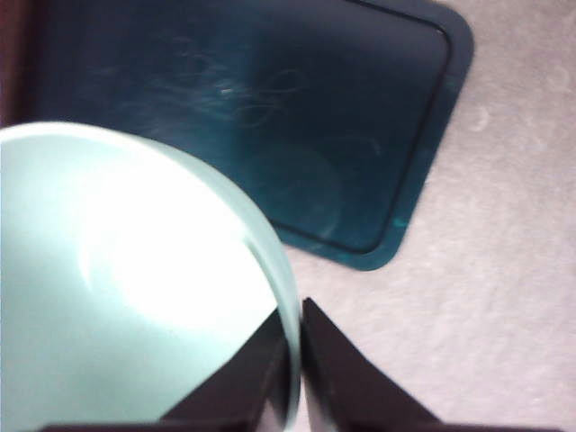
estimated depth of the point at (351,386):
7.6 cm
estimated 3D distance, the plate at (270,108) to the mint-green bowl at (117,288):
14.1 cm
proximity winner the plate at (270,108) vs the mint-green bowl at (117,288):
The mint-green bowl
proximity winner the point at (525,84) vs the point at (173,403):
The point at (173,403)
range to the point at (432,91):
23.9 cm
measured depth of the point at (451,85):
23.6 cm
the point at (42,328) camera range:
15.0 cm
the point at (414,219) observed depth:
25.6 cm
